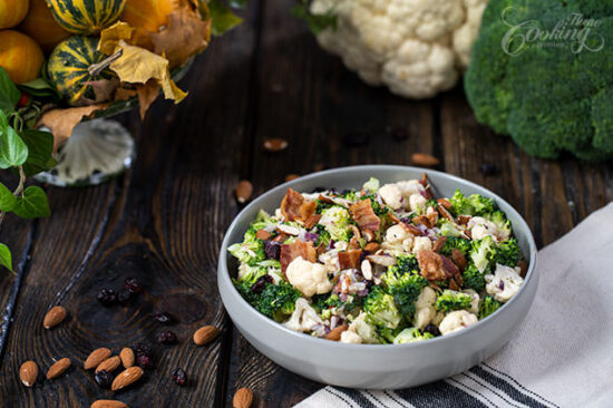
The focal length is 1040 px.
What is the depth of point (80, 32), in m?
0.954
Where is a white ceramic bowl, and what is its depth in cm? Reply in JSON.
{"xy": [376, 355], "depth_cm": 78.4}
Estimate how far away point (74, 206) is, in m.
1.075
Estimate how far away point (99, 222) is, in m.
1.053
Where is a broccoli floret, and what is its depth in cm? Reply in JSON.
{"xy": [405, 290], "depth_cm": 81.1}
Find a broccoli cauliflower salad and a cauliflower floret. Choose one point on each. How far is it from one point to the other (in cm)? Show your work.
Broccoli cauliflower salad: pixel (378, 262), depth ≈ 84.2 cm
Cauliflower floret: pixel (308, 277), depth ≈ 82.6 cm
Gap across the image ≈ 5.8 cm
Depth gap = 84.2 − 82.6 = 1.6 cm
Total distance = √(gap across the image² + depth gap²) = √(5.8² + 1.6²) = 6.0 cm
